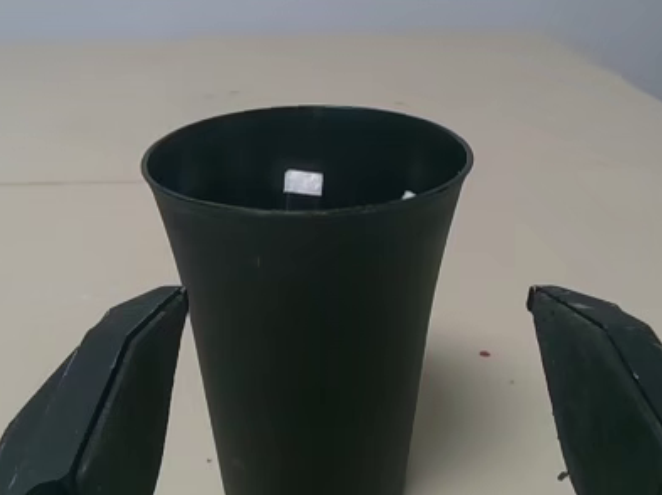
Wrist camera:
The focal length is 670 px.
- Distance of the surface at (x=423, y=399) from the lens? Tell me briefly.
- The z-distance from the camera to the surface at (x=423, y=399) is 0.264m.
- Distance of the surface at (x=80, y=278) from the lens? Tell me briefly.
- The z-distance from the camera to the surface at (x=80, y=278) is 0.348m.
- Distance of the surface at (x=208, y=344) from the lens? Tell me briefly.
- The z-distance from the camera to the surface at (x=208, y=344) is 0.179m.
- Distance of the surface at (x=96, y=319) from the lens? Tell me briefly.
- The z-distance from the camera to the surface at (x=96, y=319) is 0.312m.
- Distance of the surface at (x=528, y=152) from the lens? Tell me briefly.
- The z-distance from the camera to the surface at (x=528, y=152) is 0.529m.
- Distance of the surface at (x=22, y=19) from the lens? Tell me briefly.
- The z-distance from the camera to the surface at (x=22, y=19) is 1.075m.
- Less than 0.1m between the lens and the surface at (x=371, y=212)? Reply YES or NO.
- NO
